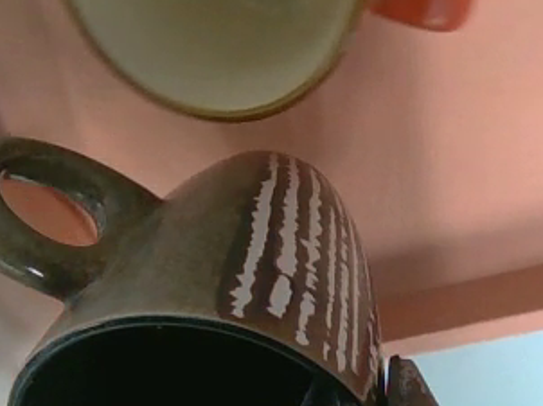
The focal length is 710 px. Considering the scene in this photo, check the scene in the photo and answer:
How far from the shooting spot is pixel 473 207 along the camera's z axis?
0.208 meters

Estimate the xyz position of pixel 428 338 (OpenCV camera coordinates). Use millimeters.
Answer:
(47, 40, 203)

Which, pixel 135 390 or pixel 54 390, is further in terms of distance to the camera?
pixel 135 390

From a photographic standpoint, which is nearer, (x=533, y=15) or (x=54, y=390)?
(x=54, y=390)

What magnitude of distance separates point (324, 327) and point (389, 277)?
4.34 inches

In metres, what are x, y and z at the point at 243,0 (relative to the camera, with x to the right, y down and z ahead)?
(-0.006, -0.052, 0.194)

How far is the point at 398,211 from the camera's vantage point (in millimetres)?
215

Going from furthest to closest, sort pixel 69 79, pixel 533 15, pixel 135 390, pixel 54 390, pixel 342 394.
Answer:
pixel 69 79, pixel 533 15, pixel 135 390, pixel 54 390, pixel 342 394

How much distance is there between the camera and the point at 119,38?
163 millimetres

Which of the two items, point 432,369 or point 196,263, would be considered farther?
point 432,369

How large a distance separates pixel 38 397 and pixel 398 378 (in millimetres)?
65

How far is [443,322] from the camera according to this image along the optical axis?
20.4 cm

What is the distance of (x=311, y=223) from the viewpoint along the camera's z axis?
141 mm

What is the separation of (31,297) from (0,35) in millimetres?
82

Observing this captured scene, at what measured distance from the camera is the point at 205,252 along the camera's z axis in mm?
122

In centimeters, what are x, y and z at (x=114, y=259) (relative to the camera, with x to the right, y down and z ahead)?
(-2.7, 1.0, 13.0)

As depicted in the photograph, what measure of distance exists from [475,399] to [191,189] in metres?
0.154

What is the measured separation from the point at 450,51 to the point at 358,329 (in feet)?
0.327

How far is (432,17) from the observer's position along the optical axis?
5.73 inches

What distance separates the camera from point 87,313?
0.380 feet

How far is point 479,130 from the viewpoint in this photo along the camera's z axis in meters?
0.200

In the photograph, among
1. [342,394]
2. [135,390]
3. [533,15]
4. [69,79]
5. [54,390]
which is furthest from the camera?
[69,79]

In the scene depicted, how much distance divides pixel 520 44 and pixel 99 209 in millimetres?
118
